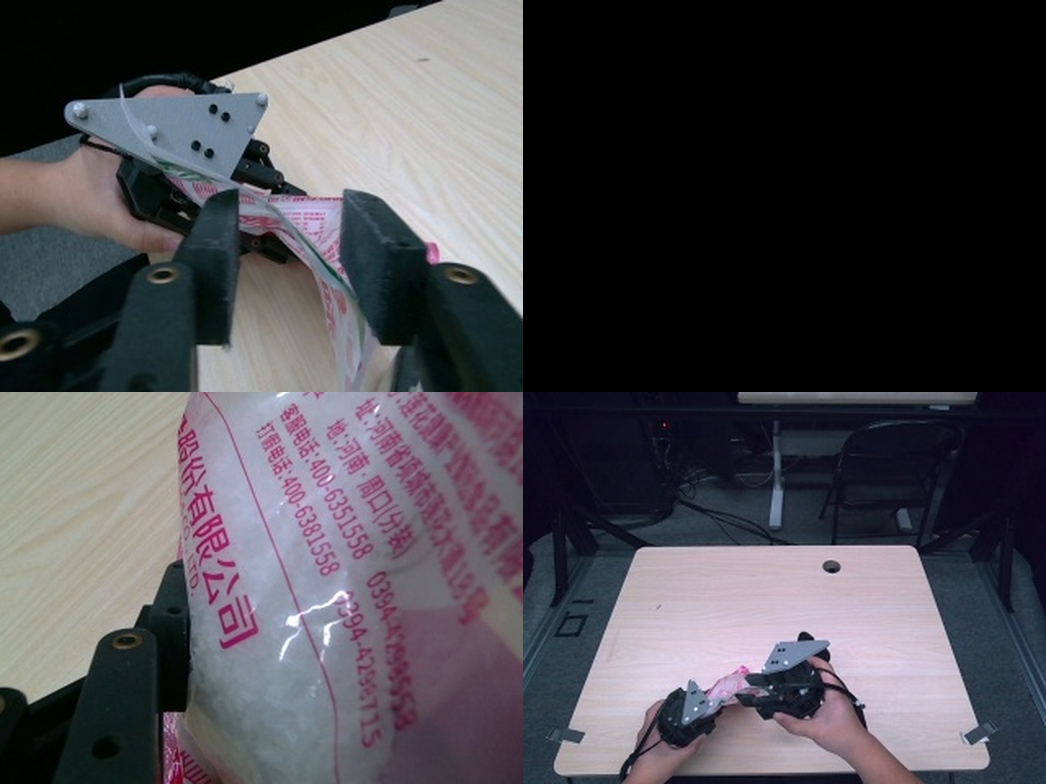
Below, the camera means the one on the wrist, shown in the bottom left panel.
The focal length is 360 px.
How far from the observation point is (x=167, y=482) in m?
0.184

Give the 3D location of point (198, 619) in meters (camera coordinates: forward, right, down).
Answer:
(0.086, -0.015, 0.008)

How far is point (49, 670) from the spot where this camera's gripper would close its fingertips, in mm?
101

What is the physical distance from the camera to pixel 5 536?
0.606ft

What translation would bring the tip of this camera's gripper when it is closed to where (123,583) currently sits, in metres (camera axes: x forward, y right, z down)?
(0.051, -0.058, 0.003)

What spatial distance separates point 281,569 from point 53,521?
6.23 inches

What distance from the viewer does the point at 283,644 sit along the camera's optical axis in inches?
3.03

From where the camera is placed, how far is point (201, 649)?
3.24 inches

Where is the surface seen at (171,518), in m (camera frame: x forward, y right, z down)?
(0.172, -0.045, -0.034)

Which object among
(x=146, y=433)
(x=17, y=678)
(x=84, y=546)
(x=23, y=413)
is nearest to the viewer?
(x=17, y=678)

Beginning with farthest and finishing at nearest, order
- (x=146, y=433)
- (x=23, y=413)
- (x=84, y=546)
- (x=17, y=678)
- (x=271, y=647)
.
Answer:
1. (x=23, y=413)
2. (x=146, y=433)
3. (x=84, y=546)
4. (x=17, y=678)
5. (x=271, y=647)

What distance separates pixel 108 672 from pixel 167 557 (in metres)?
0.104

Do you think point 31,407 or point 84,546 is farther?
point 31,407

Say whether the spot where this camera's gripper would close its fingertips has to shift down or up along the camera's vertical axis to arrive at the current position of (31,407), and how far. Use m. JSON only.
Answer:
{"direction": "up", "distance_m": 0.127}

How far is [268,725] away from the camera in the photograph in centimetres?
7.2

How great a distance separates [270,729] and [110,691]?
0.032 metres

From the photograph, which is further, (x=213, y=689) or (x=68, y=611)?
(x=68, y=611)

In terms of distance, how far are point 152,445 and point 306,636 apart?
171mm

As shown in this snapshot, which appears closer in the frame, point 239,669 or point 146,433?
point 239,669

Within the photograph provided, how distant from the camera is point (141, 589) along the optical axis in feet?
0.511

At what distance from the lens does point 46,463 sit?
8.23 inches

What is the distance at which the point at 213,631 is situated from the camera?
83 millimetres

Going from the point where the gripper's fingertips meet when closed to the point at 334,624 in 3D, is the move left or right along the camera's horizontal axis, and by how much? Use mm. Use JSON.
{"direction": "right", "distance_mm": 20}

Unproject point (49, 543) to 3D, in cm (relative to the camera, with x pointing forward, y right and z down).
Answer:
(17.7, -11.2, -2.4)

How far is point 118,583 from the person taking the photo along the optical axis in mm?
159

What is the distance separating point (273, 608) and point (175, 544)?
0.097 meters
